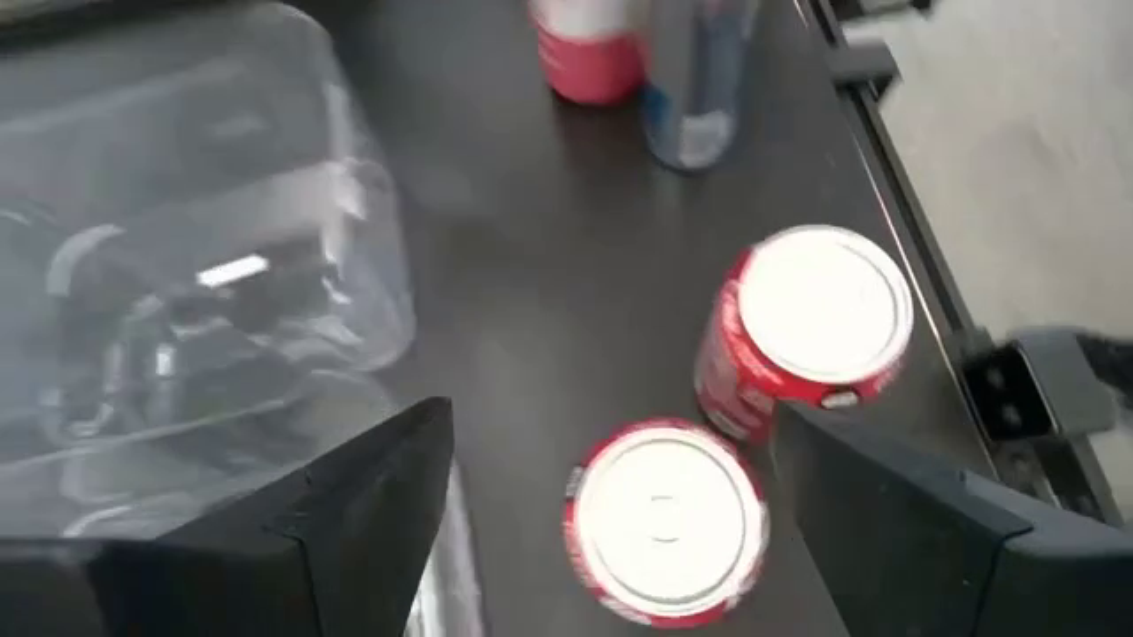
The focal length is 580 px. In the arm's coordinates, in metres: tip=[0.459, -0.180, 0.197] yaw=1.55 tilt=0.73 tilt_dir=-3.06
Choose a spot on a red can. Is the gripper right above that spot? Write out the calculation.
Red can: at (664, 519)
Where the gripper would land: (628, 467)
Gap right in the image ≈ 0.009 m
Gap up in the image ≈ -0.014 m
Image right, in the arm's axes = (cos(yaw), sin(yaw)) = (cos(1.55), sin(1.55)) = (0.021, 1.000)
Image up, in the arm's axes = (-sin(yaw), cos(yaw)) = (-1.000, 0.021)
Move = gap right × image right + gap up × image up = 0.009 × (0.021, 1.000) + (-0.014) × (-1.000, 0.021) = (0.014, 0.009) m
Target = tip + move = (0.459, -0.180) + (0.014, 0.009) = (0.473, -0.171) m
Length of the move = √(0.014² + 0.009²) = 0.017 m
Lined up (within 0.02 m)? 0.017 < 0.02, so yes
